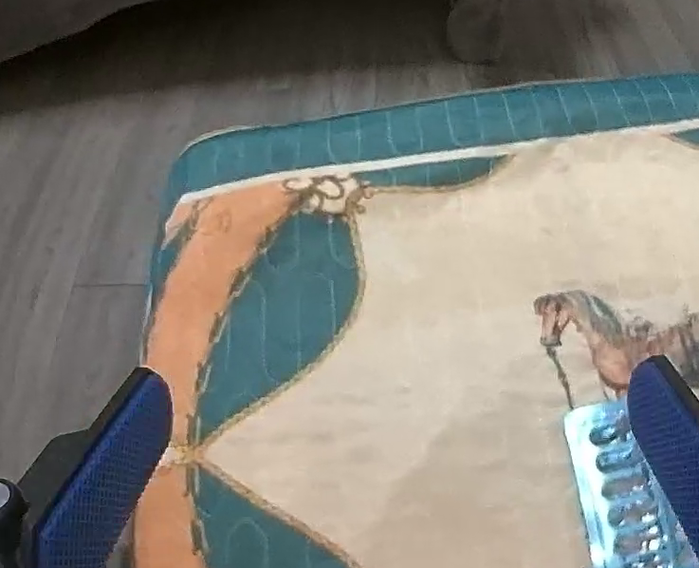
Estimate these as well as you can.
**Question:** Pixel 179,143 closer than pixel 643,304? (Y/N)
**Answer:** N

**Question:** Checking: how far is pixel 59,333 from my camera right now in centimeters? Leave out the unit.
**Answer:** 61.7

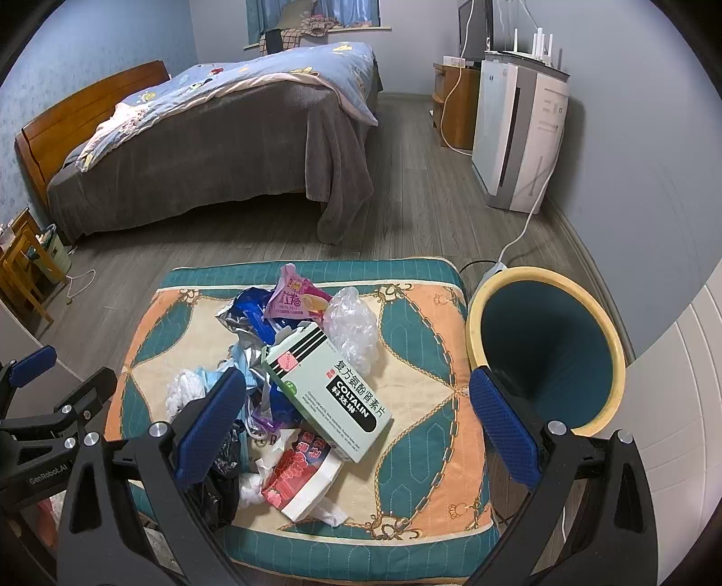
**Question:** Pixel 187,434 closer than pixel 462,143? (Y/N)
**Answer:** Y

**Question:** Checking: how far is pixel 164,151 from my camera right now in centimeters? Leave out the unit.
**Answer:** 69.0

